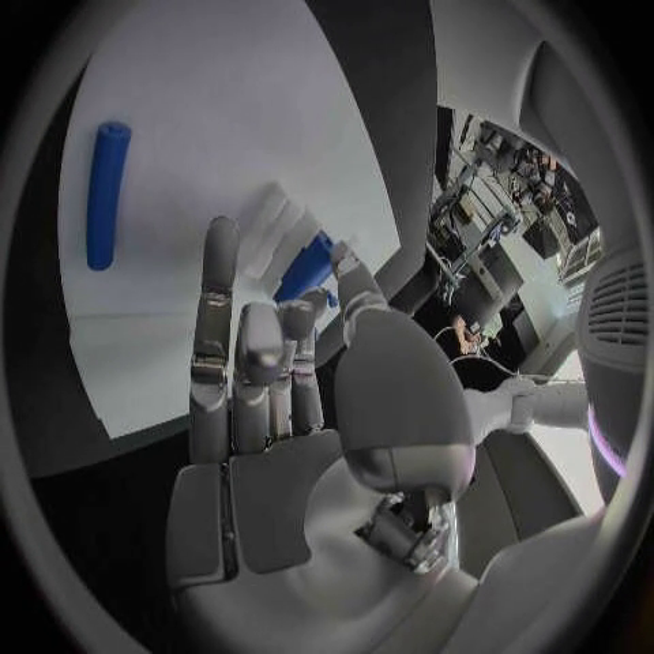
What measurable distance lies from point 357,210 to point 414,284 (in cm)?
135.4

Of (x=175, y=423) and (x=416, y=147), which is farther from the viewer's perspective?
(x=175, y=423)

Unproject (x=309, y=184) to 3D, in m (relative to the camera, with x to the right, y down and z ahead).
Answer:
(-0.008, -0.079, 0.113)

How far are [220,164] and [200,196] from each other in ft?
0.056

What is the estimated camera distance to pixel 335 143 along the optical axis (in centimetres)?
9.8

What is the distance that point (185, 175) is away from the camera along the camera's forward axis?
0.062m

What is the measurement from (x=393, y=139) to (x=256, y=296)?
0.169 m

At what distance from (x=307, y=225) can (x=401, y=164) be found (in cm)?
11.4

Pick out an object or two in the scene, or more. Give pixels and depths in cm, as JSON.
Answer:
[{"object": "blue peg", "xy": [303, 271], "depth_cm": 15.2}]

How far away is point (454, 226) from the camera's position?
107.8 cm

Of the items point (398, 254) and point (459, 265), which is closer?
point (398, 254)

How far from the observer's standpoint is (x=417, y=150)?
145mm

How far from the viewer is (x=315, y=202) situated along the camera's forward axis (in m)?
0.127

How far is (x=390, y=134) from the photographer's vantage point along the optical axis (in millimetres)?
114

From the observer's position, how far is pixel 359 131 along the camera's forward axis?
98mm

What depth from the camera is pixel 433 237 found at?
3.739 feet

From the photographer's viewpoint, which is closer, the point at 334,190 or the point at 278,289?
the point at 334,190

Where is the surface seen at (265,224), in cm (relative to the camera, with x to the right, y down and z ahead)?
(-3.7, -5.4, 11.0)
